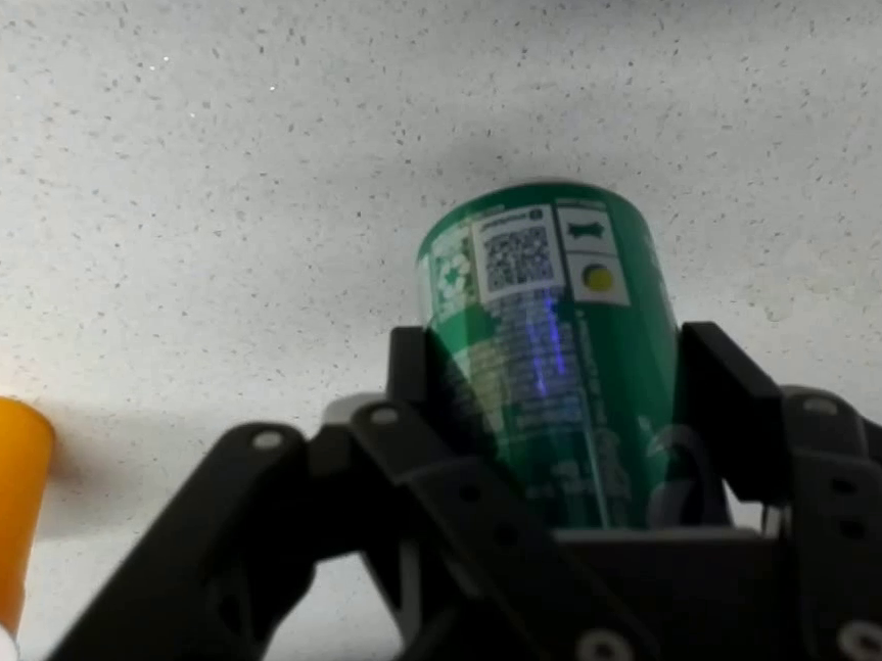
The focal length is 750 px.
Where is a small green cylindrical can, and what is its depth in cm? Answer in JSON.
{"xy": [545, 301], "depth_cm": 14.5}
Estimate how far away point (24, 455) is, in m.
0.37
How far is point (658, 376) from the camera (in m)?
0.14
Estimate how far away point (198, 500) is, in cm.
10.1
